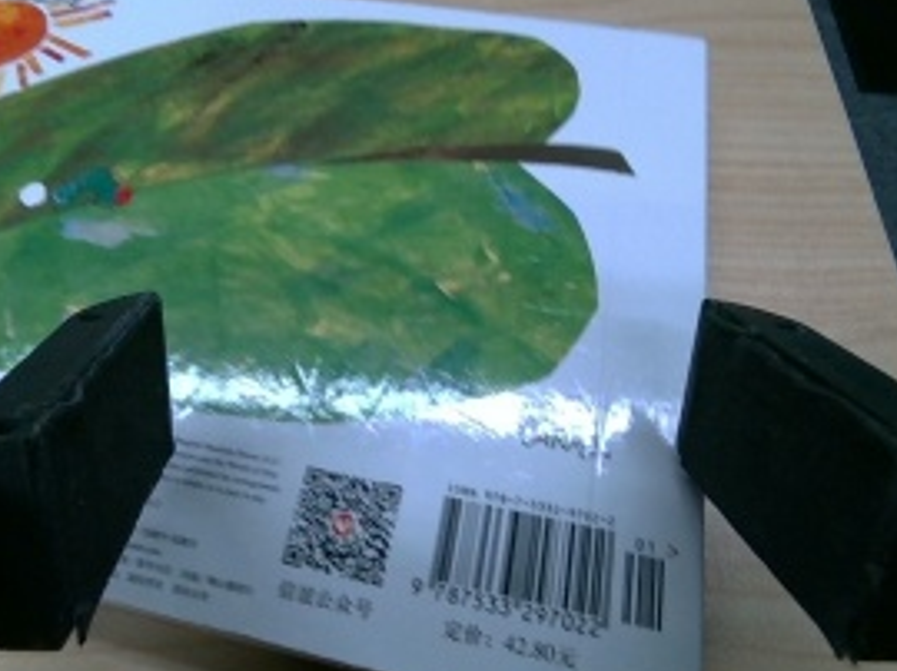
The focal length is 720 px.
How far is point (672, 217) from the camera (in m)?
0.131
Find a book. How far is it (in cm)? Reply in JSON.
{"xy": [393, 181], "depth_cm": 13.5}
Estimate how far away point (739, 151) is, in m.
0.150
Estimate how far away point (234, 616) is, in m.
0.097
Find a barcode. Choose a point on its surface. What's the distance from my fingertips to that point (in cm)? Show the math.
Where the fingertips would meet: at (421, 360), depth ≈ 11.2 cm
Barcode: at (529, 559), depth ≈ 9.9 cm
Ahead = object depth − fingertip depth = 9.9 − 11.2 = -1.3 cm
Right of the fingertips ≈ 1.4 cm
Down from the fingertips ≈ 2.7 cm
Distance = √(ahead² + right² + down²) = √((-1.3)² + 1.4² + 2.7²) = 3.3 cm
